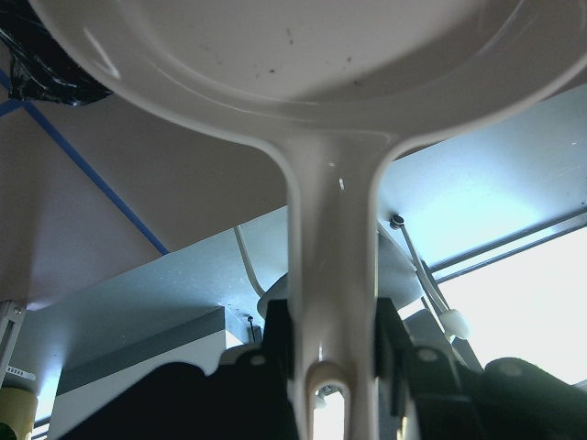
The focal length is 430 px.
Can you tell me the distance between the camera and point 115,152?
0.445m

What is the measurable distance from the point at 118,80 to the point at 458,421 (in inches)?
5.57

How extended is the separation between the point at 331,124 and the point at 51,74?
209mm

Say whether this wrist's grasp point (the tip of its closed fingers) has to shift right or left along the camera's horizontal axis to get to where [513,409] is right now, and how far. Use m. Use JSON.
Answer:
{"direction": "right", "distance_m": 0.037}

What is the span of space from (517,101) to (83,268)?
1.756 ft

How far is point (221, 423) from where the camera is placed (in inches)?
3.25

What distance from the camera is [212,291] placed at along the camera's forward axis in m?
1.985

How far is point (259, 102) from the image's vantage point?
0.193 meters

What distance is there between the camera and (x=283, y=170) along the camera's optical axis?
0.151 meters

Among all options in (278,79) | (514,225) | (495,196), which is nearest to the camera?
(278,79)

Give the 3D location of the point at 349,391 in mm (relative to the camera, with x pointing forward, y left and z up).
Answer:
(142, -16, -57)

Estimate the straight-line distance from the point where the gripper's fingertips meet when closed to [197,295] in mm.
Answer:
1914

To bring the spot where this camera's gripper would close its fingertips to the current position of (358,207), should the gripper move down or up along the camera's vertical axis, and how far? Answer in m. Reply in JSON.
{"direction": "up", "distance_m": 0.042}

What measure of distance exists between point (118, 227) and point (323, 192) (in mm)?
427

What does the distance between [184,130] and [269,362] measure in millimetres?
375

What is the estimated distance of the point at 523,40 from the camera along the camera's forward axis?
0.182 metres

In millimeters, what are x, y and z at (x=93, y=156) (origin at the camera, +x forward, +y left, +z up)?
(443, 214, 65)

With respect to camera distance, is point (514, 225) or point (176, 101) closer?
point (176, 101)

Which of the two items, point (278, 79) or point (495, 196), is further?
point (495, 196)

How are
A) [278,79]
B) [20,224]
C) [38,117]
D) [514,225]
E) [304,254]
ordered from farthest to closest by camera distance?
1. [514,225]
2. [20,224]
3. [38,117]
4. [278,79]
5. [304,254]

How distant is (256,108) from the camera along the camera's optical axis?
18.8cm

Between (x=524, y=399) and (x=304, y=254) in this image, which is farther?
(x=304, y=254)

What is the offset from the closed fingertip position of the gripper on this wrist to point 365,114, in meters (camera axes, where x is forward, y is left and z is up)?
(0.032, -0.017, 0.085)

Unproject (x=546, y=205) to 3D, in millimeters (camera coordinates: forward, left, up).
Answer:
(2033, -1165, 62)

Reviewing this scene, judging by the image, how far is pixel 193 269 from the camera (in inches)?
72.41

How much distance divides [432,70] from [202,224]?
1.280 feet

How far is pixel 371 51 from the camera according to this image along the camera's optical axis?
0.624 feet
